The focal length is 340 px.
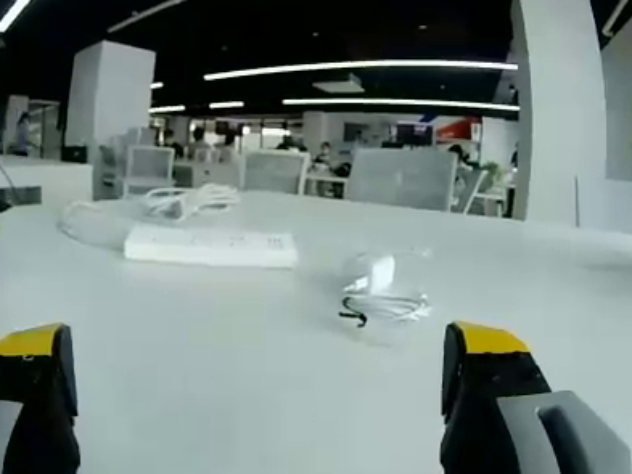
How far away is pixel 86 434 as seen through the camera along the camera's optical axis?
0.114 meters

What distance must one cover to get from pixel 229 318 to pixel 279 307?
4.9 cm

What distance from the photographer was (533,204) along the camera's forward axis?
2.322m

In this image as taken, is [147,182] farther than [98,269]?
Yes

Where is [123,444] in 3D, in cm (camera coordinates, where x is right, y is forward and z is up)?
(-8.2, 11.8, -10.1)

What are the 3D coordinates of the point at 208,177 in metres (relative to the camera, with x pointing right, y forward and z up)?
(-1.048, 3.175, 0.573)

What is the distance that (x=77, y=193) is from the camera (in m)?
1.867

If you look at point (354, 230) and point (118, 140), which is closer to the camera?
point (354, 230)

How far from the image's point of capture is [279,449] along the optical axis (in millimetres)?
139

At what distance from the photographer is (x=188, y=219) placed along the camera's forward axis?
2.100ft

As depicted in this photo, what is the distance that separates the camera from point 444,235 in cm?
67.0

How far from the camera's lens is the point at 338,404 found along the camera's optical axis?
177 mm

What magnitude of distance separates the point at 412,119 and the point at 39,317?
16.311 ft

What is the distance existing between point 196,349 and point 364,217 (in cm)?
64.6

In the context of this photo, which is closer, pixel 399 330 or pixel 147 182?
pixel 399 330

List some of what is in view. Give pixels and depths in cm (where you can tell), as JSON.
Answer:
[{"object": "coiled cable", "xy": [168, 204]}, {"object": "power strip", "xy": [209, 245], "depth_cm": 38.3}]

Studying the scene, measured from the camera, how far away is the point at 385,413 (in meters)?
0.170

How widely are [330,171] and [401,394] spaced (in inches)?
115.01
